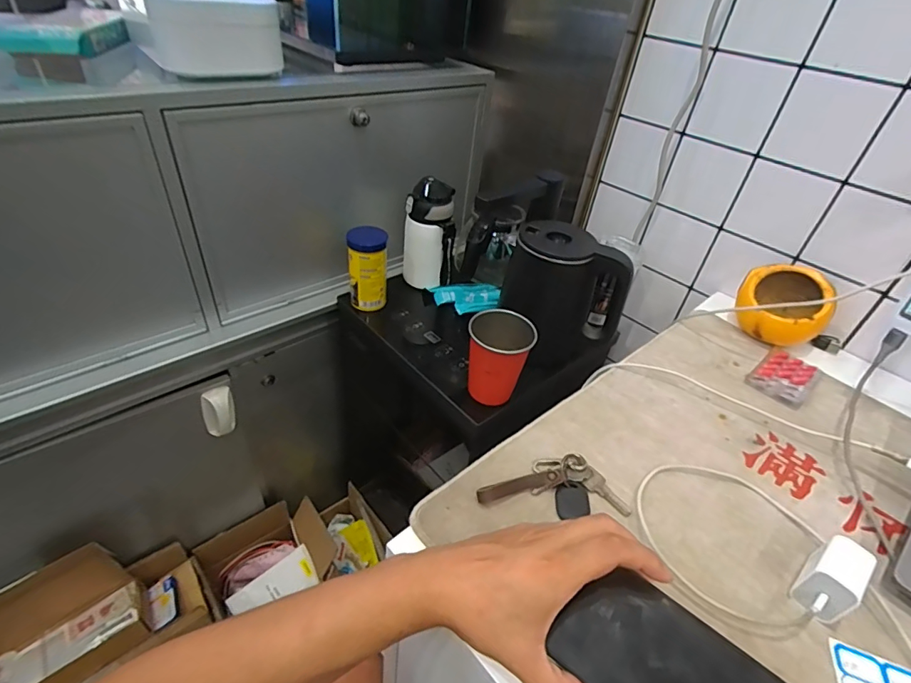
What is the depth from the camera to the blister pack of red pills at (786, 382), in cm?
53.1
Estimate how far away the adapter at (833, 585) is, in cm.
32.6
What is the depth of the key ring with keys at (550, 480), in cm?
38.0
